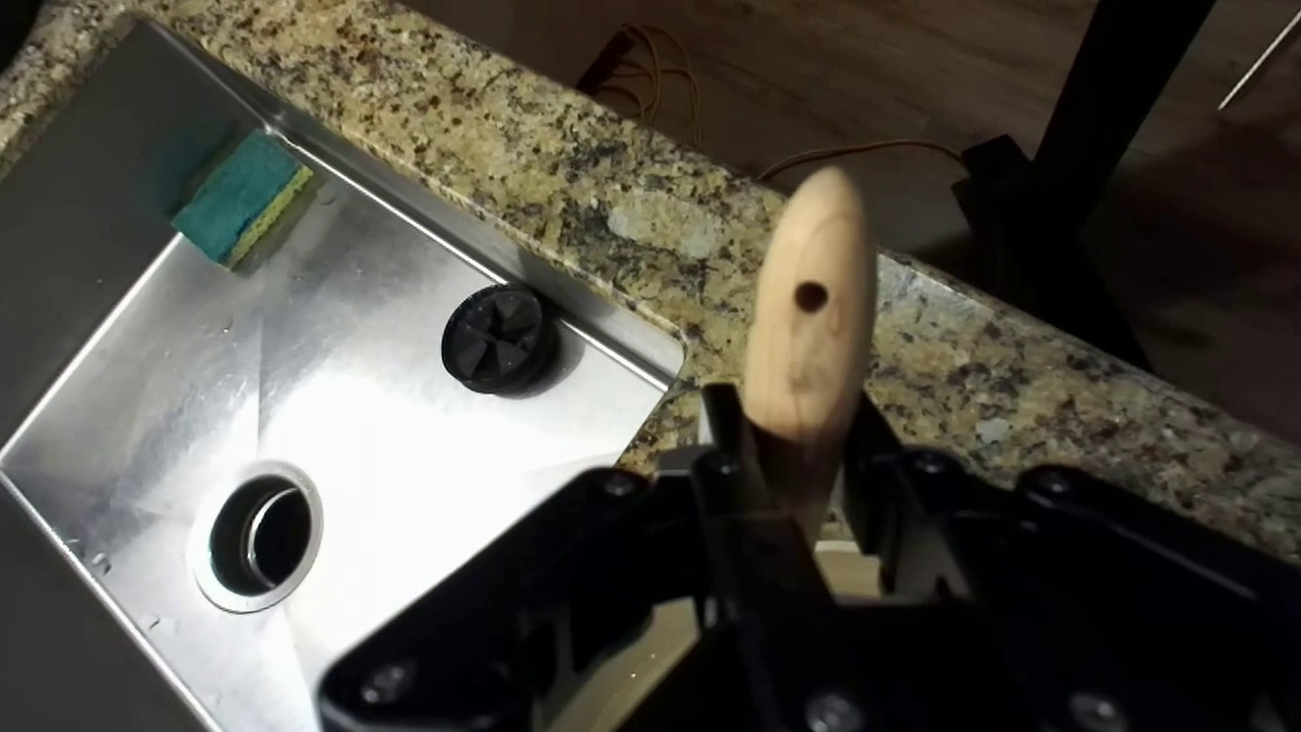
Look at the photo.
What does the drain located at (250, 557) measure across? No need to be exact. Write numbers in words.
eleven centimetres
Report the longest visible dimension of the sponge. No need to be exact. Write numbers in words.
eleven centimetres
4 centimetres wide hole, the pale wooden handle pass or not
yep
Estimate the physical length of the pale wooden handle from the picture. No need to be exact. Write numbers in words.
seven centimetres
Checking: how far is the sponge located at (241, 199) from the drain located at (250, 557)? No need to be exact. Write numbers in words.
thirty centimetres
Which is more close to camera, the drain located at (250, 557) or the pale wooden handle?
the pale wooden handle
